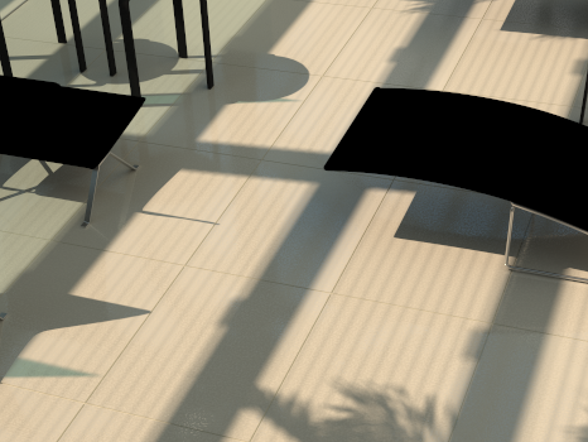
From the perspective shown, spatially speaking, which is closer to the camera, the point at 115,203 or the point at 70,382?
the point at 70,382

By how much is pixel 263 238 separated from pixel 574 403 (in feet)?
6.48

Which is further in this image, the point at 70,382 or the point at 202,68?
the point at 202,68

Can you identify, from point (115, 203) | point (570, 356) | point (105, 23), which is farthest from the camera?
point (105, 23)

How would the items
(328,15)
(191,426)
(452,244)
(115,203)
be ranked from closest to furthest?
(191,426), (452,244), (115,203), (328,15)

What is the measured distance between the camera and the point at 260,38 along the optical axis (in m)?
8.17

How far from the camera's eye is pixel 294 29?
27.1ft

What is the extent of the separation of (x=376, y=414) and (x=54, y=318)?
1.76 m

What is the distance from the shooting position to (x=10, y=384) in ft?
16.8

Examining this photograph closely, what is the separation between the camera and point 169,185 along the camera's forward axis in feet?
21.5

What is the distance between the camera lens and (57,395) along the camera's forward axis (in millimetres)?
5036

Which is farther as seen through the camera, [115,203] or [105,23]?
[105,23]

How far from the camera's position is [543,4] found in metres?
8.44

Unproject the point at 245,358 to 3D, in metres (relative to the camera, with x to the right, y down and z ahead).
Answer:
(-0.23, 0.65, 5.22)

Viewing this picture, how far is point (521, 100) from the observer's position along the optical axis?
23.8 ft

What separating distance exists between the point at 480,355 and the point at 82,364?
6.22ft

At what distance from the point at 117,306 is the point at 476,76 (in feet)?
10.4

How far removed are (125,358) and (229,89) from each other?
278 cm

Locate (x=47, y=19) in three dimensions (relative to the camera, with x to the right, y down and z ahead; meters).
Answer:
(-1.88, -1.51, 8.62)

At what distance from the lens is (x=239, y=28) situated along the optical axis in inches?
328

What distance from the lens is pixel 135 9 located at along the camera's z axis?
343 inches

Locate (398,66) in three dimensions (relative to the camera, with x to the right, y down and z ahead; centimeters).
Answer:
(70, -102, 771)

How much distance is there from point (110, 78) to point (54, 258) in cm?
212
